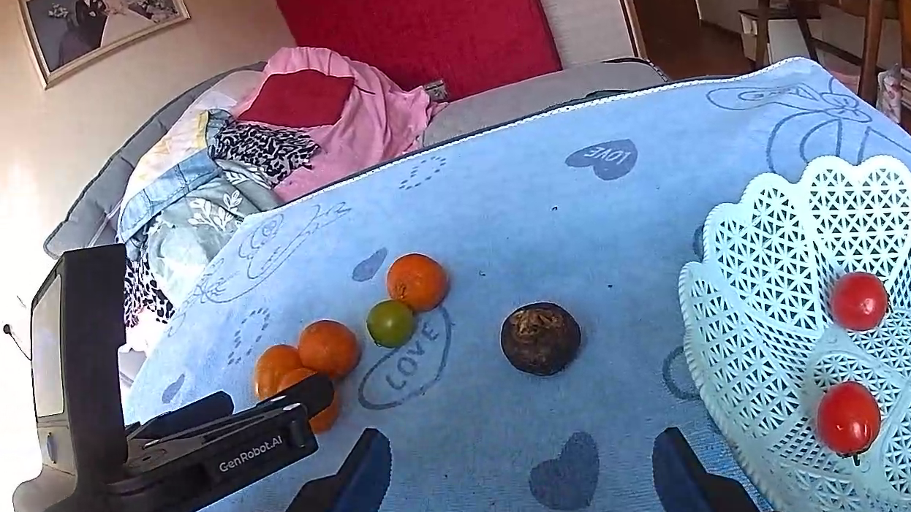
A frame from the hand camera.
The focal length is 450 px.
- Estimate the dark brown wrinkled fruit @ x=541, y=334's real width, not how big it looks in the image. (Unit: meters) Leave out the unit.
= 0.038
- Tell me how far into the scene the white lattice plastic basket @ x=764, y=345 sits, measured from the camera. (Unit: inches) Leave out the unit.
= 6.7
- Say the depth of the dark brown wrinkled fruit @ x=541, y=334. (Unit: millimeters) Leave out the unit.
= 220
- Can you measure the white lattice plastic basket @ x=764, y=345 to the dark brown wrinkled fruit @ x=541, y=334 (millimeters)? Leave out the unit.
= 106
